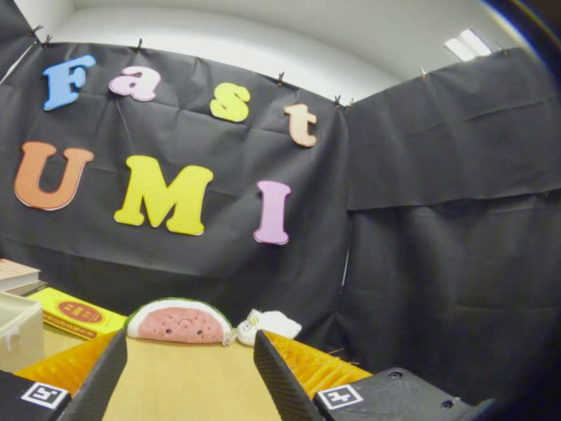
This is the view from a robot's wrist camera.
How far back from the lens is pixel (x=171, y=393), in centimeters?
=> 33.5
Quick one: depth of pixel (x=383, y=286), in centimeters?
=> 106.6
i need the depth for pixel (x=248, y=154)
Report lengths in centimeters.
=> 118.7
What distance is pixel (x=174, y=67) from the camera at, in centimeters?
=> 112.5
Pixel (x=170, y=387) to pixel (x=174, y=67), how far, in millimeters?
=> 1534
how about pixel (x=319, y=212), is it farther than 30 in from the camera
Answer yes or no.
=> Yes.
